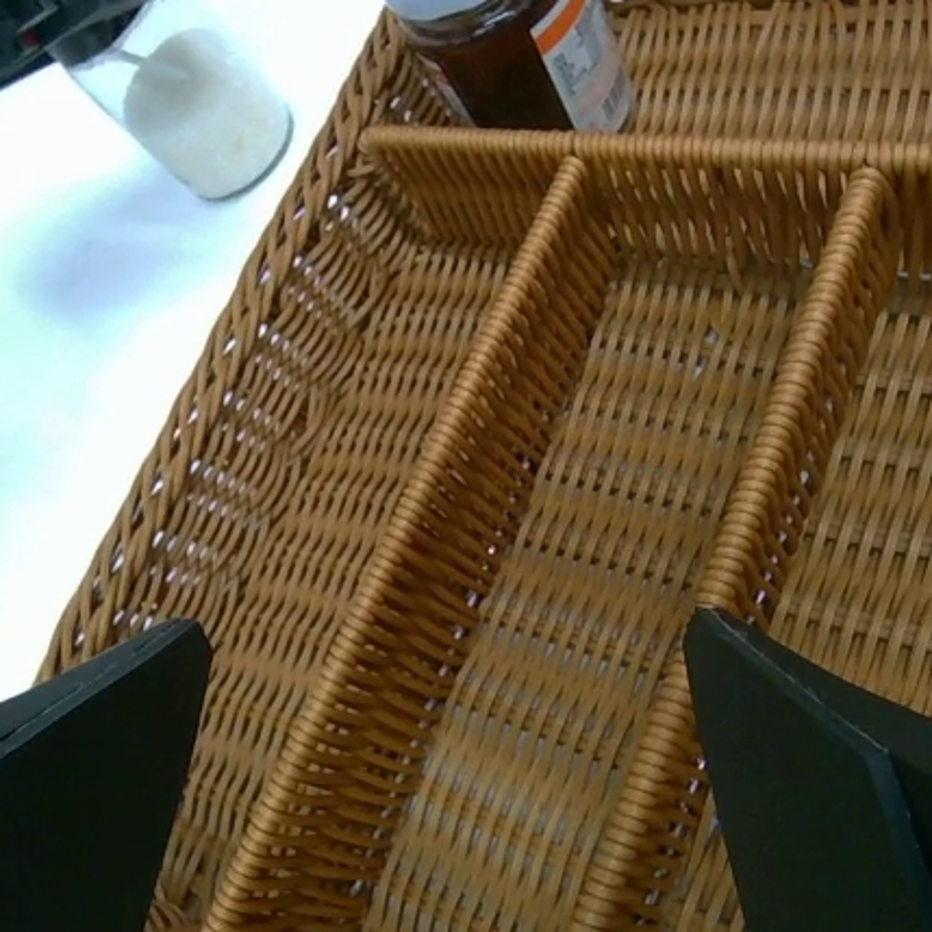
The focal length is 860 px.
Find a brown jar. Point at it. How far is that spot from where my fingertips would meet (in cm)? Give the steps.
Where the fingertips would meet: pixel (444, 633), depth ≈ 14.9 cm
Brown jar: pixel (515, 59), depth ≈ 27.0 cm
Forward = object depth - fingertip depth = 27.0 - 14.9 = 12.1 cm
Right of the fingertips ≈ 1.9 cm
Down from the fingertips ≈ -16.7 cm
Total distance = sqrt(forward^2 + right^2 + down^2) = sqrt(12.1^2 + 1.9^2 + (-16.7)^2) = 20.7 cm
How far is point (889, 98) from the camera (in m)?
0.272
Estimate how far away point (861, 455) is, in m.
0.235
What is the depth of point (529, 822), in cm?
23.8
